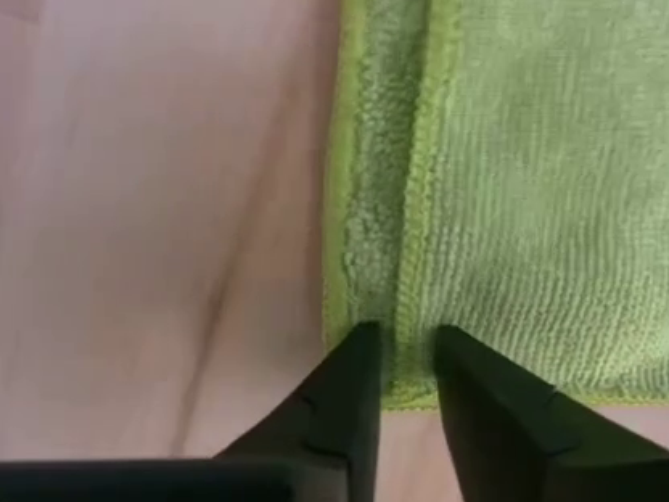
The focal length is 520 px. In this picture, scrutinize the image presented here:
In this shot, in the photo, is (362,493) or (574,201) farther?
(574,201)

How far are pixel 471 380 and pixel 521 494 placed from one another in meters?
0.020

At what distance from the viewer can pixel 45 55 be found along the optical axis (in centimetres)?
9.0

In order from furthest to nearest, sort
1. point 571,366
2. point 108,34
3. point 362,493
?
point 571,366
point 108,34
point 362,493

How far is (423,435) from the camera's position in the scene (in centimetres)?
11.5

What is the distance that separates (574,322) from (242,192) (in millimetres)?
77

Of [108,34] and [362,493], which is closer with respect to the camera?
[362,493]

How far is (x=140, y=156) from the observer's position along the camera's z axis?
0.096m

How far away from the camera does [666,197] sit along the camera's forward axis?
0.111 meters

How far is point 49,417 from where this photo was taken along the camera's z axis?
104mm

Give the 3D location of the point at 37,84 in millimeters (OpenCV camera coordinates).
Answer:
(-49, -28, 91)

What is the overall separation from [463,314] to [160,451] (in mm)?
69

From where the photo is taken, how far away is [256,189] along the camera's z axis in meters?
0.099

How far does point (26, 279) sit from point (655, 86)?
13.0 centimetres

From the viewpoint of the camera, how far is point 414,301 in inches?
4.19

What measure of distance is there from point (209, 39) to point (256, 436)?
6.7 centimetres

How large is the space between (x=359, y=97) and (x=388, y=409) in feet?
0.207

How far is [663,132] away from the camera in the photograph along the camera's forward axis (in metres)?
0.108

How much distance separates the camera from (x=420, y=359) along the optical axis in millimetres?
108

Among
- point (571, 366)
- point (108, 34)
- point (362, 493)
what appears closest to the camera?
point (362, 493)

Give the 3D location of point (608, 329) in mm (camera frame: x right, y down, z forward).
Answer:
(62, 18, 114)

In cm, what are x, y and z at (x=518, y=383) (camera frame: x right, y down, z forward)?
(2.7, 2.0, 7.5)

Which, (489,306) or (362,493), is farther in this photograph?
(489,306)
